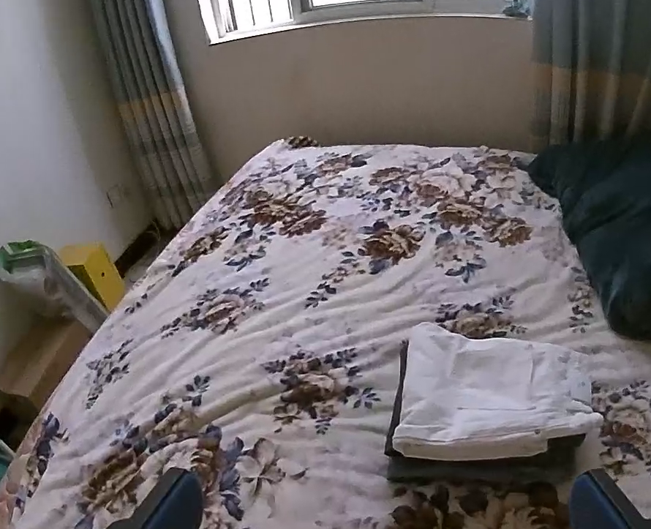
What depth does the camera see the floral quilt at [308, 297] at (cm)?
110.5 cm
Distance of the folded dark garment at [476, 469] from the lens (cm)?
64.8 cm
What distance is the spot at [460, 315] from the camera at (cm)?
97.6 cm
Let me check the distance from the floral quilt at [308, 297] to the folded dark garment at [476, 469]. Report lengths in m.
0.595 m
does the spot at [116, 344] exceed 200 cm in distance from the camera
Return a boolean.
false
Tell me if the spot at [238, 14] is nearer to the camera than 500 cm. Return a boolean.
true
